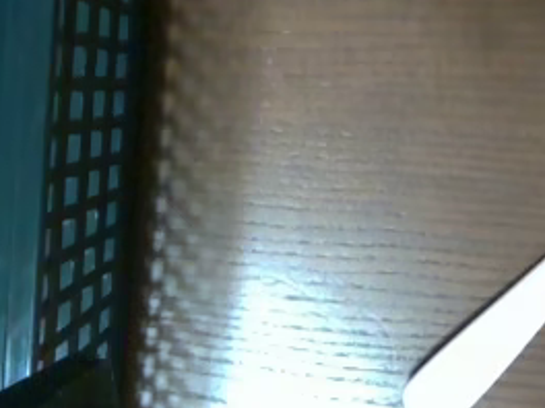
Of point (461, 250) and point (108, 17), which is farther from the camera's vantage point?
point (461, 250)

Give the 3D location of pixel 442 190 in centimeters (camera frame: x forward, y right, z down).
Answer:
(22.9, 6.0, -0.5)

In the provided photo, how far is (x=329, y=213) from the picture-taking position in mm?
240

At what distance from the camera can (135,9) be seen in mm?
230

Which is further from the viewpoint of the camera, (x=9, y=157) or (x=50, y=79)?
(x=9, y=157)

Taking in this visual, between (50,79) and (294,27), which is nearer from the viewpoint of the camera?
(50,79)

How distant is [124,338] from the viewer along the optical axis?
26.4 cm

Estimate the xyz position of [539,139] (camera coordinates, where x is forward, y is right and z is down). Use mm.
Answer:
(218, 92, -22)

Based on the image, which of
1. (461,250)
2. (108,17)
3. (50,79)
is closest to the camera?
(50,79)

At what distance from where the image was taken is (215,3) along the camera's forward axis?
0.780 feet

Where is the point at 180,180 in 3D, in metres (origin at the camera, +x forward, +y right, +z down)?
(0.251, -0.032, -0.009)

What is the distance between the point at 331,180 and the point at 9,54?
12.4 cm

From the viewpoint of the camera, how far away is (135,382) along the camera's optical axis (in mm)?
268

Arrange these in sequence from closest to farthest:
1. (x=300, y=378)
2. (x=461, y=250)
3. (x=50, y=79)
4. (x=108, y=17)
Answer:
(x=50, y=79) → (x=108, y=17) → (x=461, y=250) → (x=300, y=378)

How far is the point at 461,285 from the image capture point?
232 millimetres

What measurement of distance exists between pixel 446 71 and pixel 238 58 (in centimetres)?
7.3

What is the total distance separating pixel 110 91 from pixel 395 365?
0.445ft

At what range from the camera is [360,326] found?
0.799ft

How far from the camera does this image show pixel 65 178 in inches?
7.78

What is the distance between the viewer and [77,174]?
0.672 feet

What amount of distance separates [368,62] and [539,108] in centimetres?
6.1
